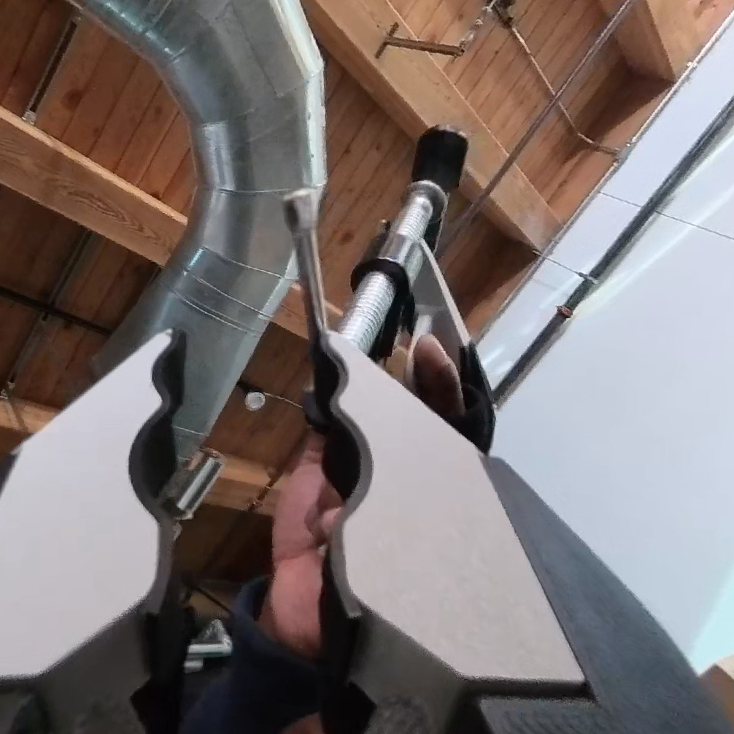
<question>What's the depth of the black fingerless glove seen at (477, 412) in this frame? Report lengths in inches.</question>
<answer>11.4 in</answer>
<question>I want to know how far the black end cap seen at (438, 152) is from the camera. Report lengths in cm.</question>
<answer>28.8 cm</answer>
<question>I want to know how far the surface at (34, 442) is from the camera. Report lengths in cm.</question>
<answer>8.7 cm</answer>
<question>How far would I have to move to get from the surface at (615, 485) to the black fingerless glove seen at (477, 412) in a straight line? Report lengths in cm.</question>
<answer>356.6 cm</answer>
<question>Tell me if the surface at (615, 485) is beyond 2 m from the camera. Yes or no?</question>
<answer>yes</answer>
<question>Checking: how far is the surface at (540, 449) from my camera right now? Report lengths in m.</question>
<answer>3.838 m</answer>
